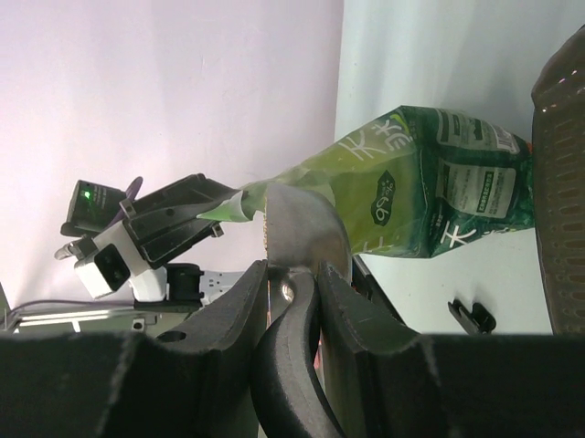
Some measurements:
The z-distance from the camera to point (158, 60) is 852 mm.
In this photo, of point (119, 146) and point (199, 216), the one closer to the camera is point (199, 216).
From the camera's viewpoint, the closer of point (465, 371) and point (175, 168) is point (465, 371).
When point (169, 172) and point (398, 148) are compared by distance to the camera, the closer is point (398, 148).
Point (398, 148) lies at a distance from point (465, 371) of about 284 mm.
The direct distance between point (199, 216) and point (169, 172) works out to 652 mm.
